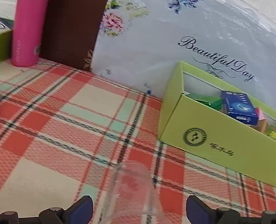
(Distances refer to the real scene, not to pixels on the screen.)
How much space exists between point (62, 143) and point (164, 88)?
0.858 ft

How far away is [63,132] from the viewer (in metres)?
0.272

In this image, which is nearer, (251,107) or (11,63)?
(251,107)

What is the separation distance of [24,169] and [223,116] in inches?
10.33

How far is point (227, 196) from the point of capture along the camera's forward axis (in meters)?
0.275

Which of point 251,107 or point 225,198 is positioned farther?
point 251,107

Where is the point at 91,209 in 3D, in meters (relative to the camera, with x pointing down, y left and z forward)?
(0.062, 0.030, 0.123)

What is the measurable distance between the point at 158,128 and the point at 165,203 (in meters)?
0.138

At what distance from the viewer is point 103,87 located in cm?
40.4

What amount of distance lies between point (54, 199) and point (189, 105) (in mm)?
204

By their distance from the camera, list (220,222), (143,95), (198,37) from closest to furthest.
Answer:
(220,222) → (198,37) → (143,95)

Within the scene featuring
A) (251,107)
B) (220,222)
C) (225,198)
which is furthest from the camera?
(251,107)

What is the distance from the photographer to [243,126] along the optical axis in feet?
0.918

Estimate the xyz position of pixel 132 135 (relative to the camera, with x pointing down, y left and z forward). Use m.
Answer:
(0.034, 0.009, 0.315)

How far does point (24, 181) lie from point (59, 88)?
19.6 cm

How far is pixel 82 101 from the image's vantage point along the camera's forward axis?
34.4 cm

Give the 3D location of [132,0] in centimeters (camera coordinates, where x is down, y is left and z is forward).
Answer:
(-21.5, 1.1, 36.3)

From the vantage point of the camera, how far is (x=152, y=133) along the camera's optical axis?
1.096ft

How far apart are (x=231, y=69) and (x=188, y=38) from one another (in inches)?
4.27

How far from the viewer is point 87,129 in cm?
29.4

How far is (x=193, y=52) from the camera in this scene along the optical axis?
0.401 m

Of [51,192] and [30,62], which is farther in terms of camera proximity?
[30,62]

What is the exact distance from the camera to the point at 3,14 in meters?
0.419
